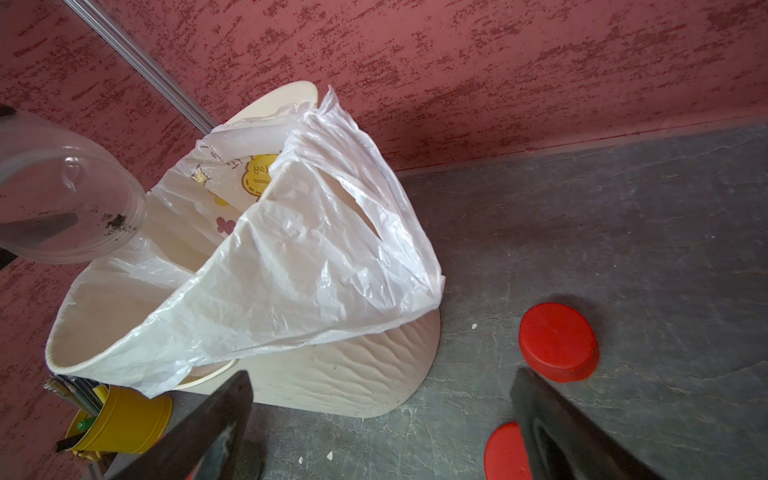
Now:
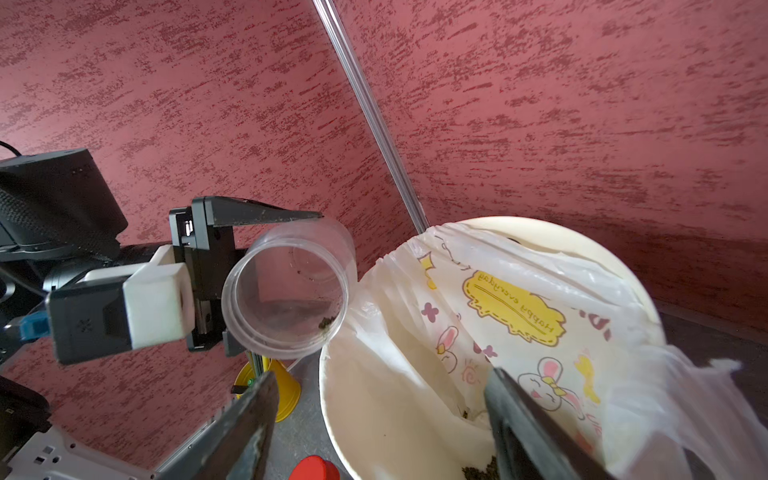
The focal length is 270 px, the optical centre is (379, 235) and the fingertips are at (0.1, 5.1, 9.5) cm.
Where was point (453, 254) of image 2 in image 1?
[221, 158]
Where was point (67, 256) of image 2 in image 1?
out of view
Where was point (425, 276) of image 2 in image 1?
[208, 193]
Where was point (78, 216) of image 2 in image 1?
out of view
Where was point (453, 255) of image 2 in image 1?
[222, 158]
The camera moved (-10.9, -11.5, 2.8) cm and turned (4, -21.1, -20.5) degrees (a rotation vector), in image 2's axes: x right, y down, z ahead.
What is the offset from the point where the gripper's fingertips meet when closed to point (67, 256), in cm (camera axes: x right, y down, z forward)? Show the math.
Same point in image 1: out of view, so can't triangulate
Depth by eye ≈ 17.6 cm
Right of the camera = (x - centre x) × depth / focal length = (67 - 379) × 17.6 / 270 = -20.3 cm
Down from the camera = (y - centre y) × depth / focal length = (256 - 235) × 17.6 / 270 = 1.4 cm
From the fingertips = (right, down, depth) - fingertips = (-20.3, 1.4, 17.6) - (0.1, 5.1, 9.5) = (-20.4, -3.7, 8.1) cm
If I closed now, would that point be between the fingertips? no
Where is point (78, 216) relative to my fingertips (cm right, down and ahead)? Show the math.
Same point in image 1: out of view, so can't triangulate
Depth by eye ≈ 18.2 cm
Right of the camera = (x - centre x) × depth / focal length = (78 - 379) × 18.2 / 270 = -20.3 cm
Down from the camera = (y - centre y) × depth / focal length = (216 - 235) × 18.2 / 270 = -1.3 cm
From the fingertips = (right, down, depth) - fingertips = (-20.3, -1.3, 18.2) - (0.1, 5.1, 9.5) = (-20.4, -6.4, 8.7) cm
If I closed now, would that point be between the fingertips? no
